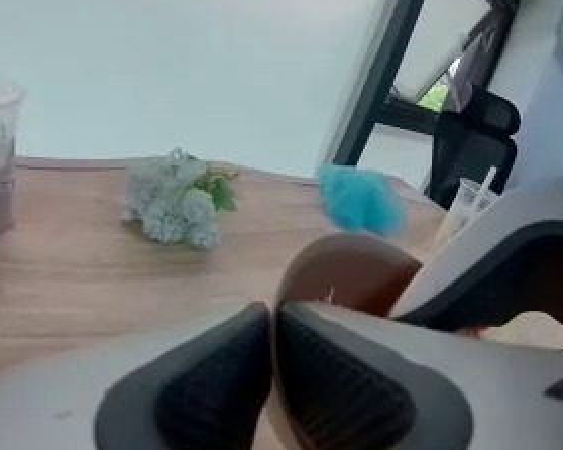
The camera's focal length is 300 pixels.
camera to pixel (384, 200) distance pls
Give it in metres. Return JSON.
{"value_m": 0.567}
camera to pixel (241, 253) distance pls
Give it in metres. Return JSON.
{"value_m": 0.410}
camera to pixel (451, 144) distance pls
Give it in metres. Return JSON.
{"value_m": 1.069}
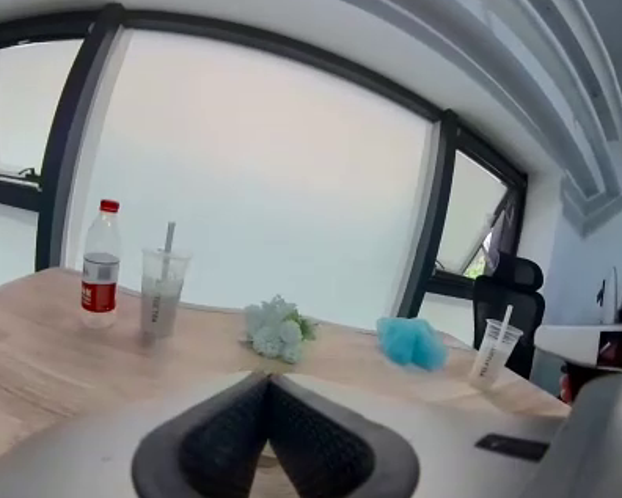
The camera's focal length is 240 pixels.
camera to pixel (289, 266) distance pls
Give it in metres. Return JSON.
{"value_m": 0.991}
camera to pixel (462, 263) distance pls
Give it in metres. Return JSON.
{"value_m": 1.651}
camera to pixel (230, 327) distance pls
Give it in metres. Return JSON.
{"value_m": 0.474}
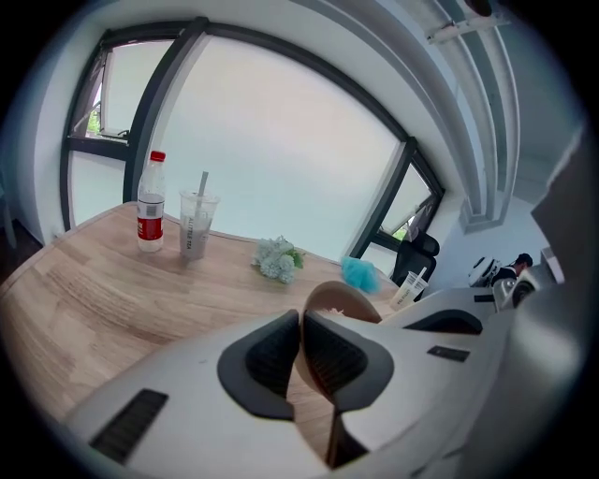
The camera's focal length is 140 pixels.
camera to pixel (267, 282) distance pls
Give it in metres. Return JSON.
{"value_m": 0.350}
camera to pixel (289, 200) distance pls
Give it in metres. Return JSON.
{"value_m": 0.862}
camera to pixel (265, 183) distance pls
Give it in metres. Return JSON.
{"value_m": 0.775}
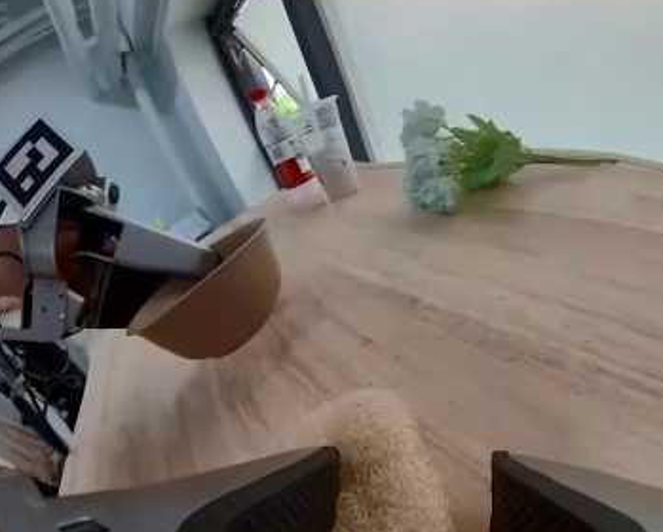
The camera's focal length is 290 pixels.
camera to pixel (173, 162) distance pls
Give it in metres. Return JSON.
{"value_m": 2.006}
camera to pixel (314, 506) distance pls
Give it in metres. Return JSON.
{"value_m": 0.075}
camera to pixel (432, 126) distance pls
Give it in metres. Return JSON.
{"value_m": 0.275}
